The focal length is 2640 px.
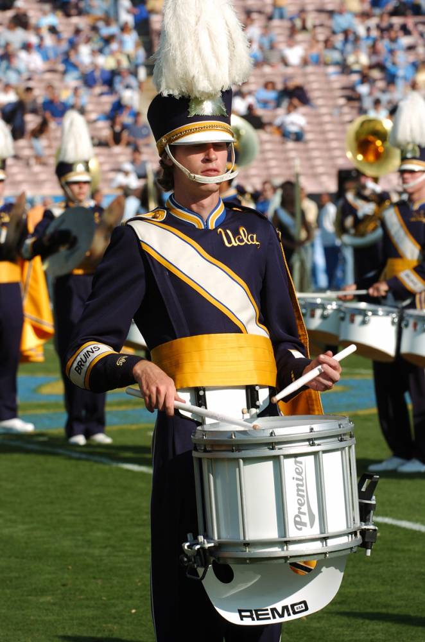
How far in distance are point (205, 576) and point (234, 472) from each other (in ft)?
1.10

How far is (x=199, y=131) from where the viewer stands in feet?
23.0

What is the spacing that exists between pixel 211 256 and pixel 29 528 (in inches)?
287

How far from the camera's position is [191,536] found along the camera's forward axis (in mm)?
6274

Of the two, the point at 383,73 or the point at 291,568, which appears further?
the point at 383,73

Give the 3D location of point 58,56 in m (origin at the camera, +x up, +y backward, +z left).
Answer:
(6.23, -62.07, 3.61)

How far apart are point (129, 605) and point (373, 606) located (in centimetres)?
105

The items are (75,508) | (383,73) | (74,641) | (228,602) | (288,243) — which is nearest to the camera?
(228,602)

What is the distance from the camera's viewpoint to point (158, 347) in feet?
22.9

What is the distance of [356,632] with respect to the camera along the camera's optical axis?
10251 millimetres

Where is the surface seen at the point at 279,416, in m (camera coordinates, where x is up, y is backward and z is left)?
(-0.24, -6.69, -0.17)

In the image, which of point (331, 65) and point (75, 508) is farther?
point (331, 65)

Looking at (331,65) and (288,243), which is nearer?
(288,243)

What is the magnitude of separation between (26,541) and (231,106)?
656 centimetres

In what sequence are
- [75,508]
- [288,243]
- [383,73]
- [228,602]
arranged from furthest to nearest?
[383,73] > [288,243] > [75,508] > [228,602]

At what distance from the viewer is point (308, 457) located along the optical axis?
610 centimetres

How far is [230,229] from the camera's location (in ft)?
23.5

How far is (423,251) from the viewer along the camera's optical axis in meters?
17.3

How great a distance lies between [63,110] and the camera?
56.1 m

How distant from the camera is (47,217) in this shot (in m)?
20.5

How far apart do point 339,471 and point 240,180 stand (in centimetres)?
4839

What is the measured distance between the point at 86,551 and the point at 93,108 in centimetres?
4533

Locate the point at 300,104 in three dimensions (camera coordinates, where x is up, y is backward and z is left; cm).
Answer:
(481, -5880, -195)
